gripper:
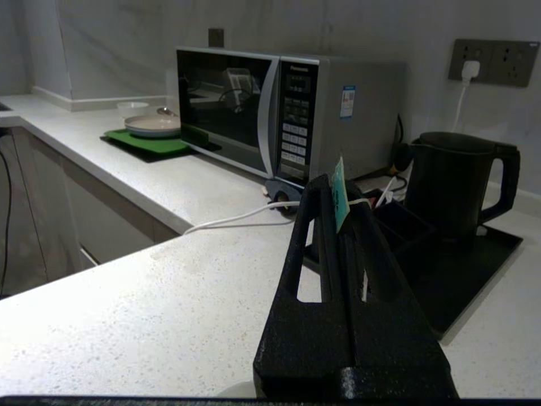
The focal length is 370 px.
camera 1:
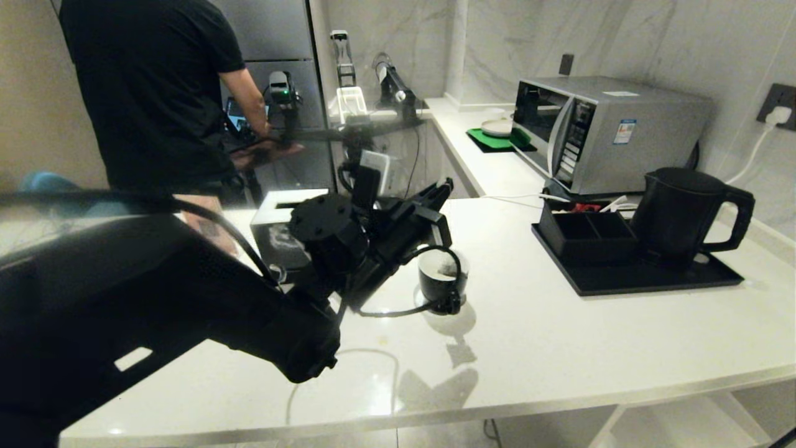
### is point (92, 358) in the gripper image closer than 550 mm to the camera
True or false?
true

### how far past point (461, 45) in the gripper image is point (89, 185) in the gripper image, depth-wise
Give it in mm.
330 mm

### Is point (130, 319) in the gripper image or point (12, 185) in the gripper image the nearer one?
point (130, 319) in the gripper image

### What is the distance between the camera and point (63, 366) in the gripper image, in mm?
384 mm

